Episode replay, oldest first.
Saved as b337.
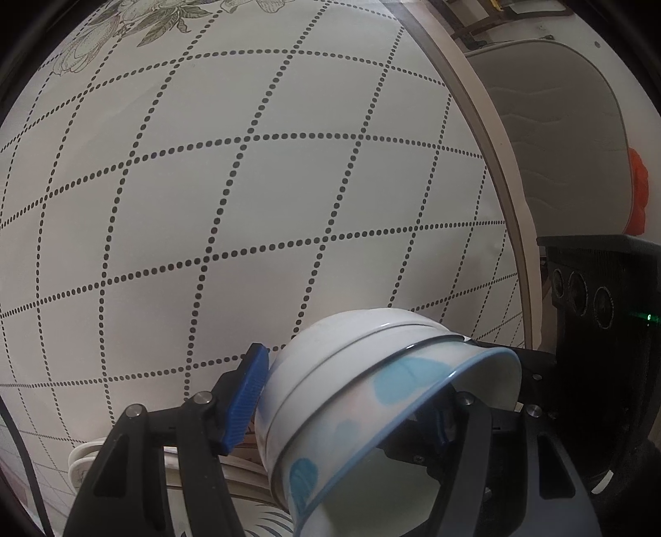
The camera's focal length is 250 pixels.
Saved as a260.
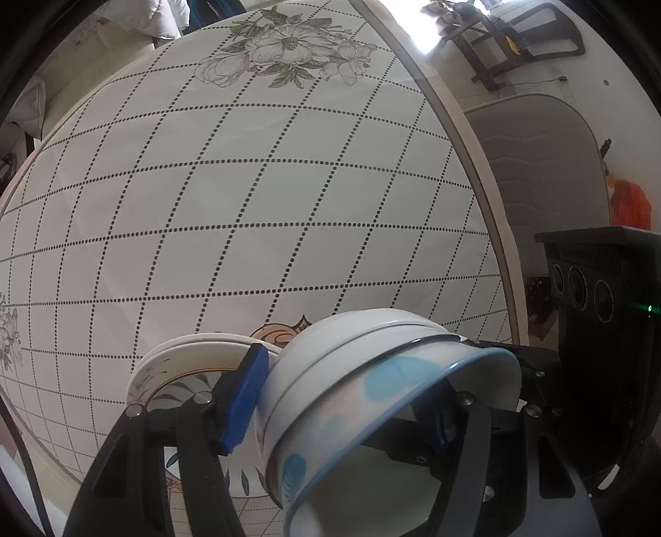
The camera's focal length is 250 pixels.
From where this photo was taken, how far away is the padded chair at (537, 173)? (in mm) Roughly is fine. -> 342
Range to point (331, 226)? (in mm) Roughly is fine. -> 224
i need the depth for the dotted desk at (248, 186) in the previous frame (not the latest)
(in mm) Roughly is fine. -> 112
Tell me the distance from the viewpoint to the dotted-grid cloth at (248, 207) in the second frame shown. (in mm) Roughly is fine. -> 198
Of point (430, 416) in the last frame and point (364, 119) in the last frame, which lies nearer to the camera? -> point (430, 416) in the last frame
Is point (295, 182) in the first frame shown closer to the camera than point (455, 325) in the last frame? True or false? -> true
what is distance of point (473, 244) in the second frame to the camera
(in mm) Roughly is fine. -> 285
